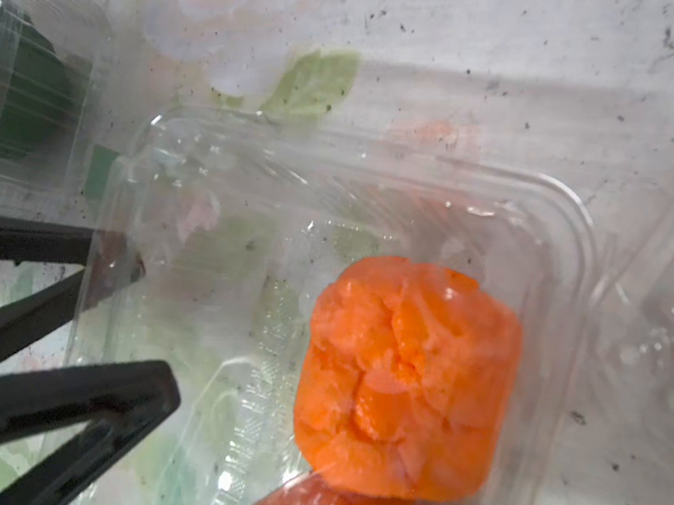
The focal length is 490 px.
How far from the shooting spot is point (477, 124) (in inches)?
6.46

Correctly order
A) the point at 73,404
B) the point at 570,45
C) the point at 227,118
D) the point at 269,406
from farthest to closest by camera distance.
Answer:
the point at 227,118, the point at 269,406, the point at 570,45, the point at 73,404

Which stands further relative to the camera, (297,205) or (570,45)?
(297,205)

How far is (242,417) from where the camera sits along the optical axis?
0.200 m

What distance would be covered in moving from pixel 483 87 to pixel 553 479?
0.121 m

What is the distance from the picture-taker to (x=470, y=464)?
5.08 inches

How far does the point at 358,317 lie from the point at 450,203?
5.4 centimetres

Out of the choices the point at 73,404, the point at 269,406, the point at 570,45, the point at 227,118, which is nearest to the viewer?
the point at 73,404

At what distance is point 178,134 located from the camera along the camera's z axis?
23.4cm

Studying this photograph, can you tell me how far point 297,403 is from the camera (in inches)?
5.69

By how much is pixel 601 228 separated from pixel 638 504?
0.249 ft

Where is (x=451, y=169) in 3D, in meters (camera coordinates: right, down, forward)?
(0.041, -0.027, 0.167)

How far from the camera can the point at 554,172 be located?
14.9cm

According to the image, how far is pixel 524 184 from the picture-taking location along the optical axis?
15.4 cm

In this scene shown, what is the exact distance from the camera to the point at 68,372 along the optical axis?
0.402 ft

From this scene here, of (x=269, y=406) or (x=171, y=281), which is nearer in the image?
(x=269, y=406)

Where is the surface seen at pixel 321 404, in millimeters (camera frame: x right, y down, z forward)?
(-3, 40, 137)

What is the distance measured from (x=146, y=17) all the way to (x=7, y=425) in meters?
0.199

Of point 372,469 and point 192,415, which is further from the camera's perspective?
point 192,415

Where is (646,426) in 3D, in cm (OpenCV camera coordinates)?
(9.0, 4.7, 12.9)

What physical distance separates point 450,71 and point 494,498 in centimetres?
13.5

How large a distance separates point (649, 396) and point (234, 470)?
0.154 meters

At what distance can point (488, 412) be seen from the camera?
13.0 cm
